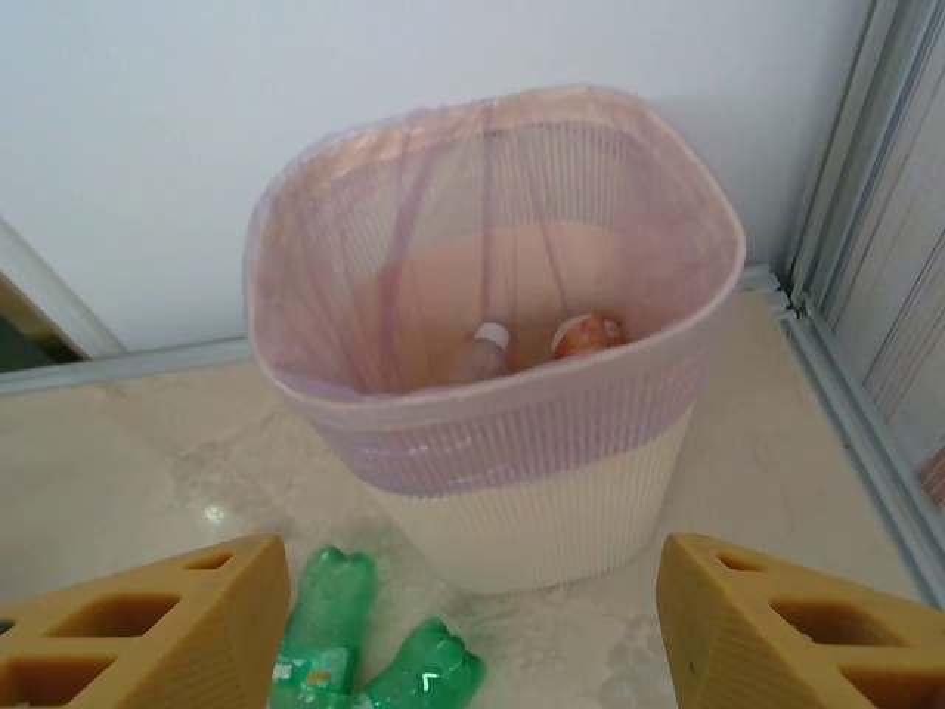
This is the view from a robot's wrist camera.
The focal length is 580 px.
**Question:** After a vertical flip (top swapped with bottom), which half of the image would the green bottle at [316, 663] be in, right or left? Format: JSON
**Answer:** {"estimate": "left"}

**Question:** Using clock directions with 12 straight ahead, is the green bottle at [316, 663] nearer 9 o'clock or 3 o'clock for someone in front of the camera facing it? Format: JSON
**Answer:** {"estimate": "3 o'clock"}

